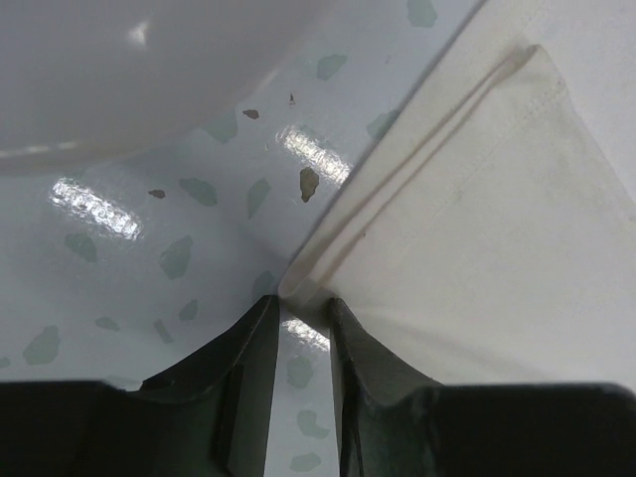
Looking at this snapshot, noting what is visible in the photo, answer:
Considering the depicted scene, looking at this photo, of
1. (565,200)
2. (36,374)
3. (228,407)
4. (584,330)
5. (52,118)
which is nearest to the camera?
(228,407)

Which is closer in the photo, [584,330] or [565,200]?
[565,200]

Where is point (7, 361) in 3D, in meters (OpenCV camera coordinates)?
(-0.112, 0.042, 0.136)

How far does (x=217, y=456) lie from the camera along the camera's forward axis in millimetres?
63

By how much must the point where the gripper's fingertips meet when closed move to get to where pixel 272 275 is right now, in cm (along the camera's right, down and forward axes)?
(-1.2, -1.1, 0.0)

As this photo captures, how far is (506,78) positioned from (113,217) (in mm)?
152

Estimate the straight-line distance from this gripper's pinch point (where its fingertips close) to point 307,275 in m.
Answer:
0.012

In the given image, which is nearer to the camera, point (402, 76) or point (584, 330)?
point (402, 76)

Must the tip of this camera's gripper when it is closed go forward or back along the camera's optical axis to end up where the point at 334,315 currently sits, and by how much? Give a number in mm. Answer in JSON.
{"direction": "back", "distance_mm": 23}

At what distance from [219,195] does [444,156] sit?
86 millimetres

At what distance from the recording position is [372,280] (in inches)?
6.21

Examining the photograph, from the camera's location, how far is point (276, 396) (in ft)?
0.536

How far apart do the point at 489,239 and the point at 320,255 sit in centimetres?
7.3

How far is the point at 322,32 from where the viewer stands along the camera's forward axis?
129 millimetres

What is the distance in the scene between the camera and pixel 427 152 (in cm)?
14.8

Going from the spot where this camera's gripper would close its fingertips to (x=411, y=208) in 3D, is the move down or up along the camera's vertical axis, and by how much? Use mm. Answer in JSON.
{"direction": "up", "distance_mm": 38}

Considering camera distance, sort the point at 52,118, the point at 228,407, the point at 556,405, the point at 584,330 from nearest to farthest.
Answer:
1. the point at 556,405
2. the point at 228,407
3. the point at 52,118
4. the point at 584,330

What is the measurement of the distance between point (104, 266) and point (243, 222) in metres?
0.051

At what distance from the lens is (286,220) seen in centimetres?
14.4

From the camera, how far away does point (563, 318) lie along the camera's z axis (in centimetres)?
18.5

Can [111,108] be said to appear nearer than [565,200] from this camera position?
Yes

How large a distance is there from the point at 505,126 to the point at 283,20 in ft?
0.304

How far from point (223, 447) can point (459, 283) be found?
5.01 inches

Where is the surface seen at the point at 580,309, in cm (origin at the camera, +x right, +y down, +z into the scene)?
(12.4, 3.3, 18.6)

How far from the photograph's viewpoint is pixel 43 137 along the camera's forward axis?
0.120 meters

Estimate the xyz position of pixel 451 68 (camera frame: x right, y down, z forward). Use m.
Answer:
(0.047, -0.064, 0.141)

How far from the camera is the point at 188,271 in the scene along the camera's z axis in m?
0.141
